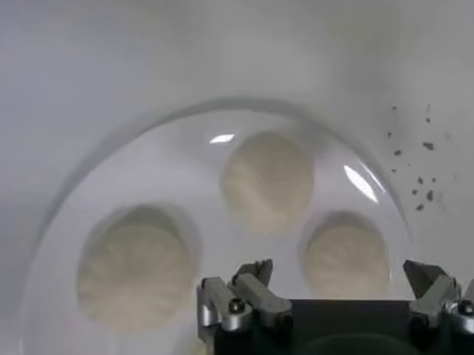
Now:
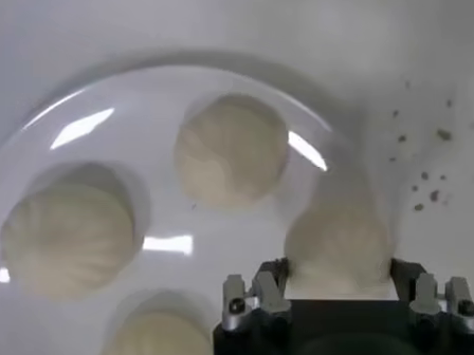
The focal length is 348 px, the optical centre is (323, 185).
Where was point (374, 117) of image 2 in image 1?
[372, 138]
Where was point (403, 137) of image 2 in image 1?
[398, 152]
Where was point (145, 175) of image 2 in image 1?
[190, 211]
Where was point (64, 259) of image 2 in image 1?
[142, 291]
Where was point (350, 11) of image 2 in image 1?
[341, 54]
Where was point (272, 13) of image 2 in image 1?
[279, 61]
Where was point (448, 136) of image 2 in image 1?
[431, 147]
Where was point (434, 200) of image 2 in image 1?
[430, 199]
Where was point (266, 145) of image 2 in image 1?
[297, 169]
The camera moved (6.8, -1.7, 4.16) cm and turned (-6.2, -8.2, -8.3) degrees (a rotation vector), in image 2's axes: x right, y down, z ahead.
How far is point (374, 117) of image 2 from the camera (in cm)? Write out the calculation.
In image 1: (372, 138)
Lens distortion: small
Corrected for the turn = (372, 138) rotated by (6.2, 8.2, 8.3) degrees = (435, 109)
Shift in x = 435 - 374 = 61 px
Pixels from centre = 435 - 323 = 112 px
Depth = (focal length · move right - pixels from centre · move ahead) / shift = (348 · 6.8 - 112 · 4.16) / 61 = (2366.4 - 465.92) / 61 = 1900.48 / 61 = 31.2 cm
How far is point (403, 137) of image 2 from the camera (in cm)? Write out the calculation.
In image 1: (398, 152)
Lens distortion: small
Corrected for the turn = (398, 152) rotated by (6.2, 8.2, 8.3) degrees = (461, 127)
Shift in x = 461 - 403 = 58 px
Pixels from centre = 461 - 323 = 138 px
Depth = (focal length · move right - pixels from centre · move ahead) / shift = (348 · 6.8 - 138 · 4.16) / 58 = (2366.4 - 574.08) / 58 = 1792.32 / 58 = 30.9 cm
